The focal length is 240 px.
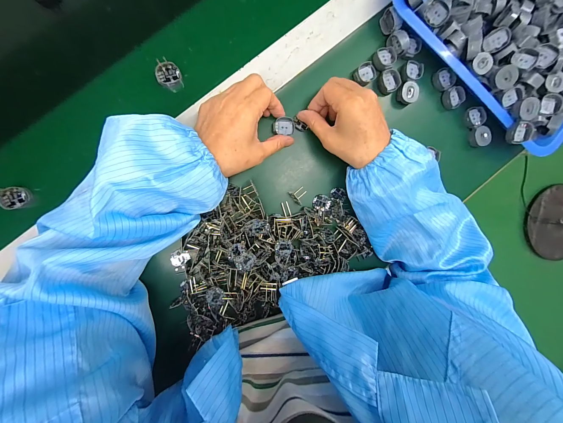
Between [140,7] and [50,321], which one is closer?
[50,321]

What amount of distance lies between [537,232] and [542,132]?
4.171 ft

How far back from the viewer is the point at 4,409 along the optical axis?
0.543ft

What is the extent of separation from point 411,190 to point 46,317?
1.227ft

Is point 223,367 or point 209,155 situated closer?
point 223,367

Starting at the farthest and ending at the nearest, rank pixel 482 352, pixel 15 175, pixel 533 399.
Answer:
pixel 15 175, pixel 482 352, pixel 533 399

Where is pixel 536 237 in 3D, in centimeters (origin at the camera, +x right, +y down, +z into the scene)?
(128.4, 13.2, 122.1)

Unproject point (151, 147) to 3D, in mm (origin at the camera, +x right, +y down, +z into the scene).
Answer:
(-122, -60, 226)

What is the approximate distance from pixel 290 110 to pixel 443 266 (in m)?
0.28

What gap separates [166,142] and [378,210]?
0.776 feet

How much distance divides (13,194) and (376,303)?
452 millimetres

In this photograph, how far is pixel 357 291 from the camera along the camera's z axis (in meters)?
0.34

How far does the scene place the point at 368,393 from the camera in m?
0.19

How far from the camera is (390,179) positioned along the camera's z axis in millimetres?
262

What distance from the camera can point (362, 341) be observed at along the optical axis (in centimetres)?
21.2

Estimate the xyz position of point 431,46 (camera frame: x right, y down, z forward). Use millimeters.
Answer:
(195, -214, 314)

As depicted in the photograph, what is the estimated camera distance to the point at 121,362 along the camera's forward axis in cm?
21.7

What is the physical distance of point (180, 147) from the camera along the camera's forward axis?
0.24m

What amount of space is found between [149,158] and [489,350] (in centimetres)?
33.5

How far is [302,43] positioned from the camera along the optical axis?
1.047 ft

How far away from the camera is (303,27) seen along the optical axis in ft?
1.04

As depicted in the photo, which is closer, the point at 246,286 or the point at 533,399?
the point at 533,399

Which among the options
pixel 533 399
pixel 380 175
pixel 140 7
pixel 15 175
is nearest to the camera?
pixel 533 399
